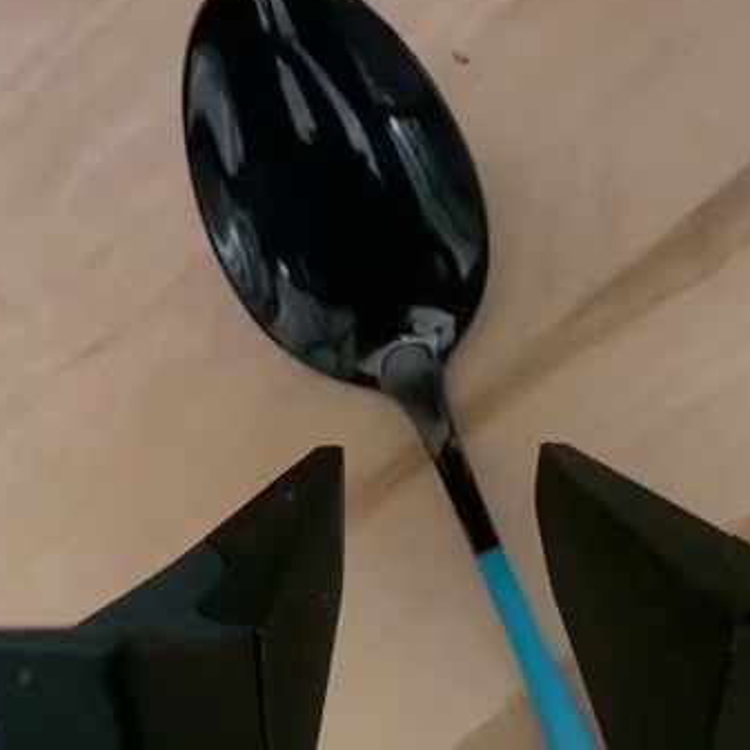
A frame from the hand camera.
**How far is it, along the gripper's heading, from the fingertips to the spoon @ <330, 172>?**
That'd be 0.9 cm.

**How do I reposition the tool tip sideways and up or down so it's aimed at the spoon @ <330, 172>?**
You'd go 1.6 cm to the left and 4.5 cm up.

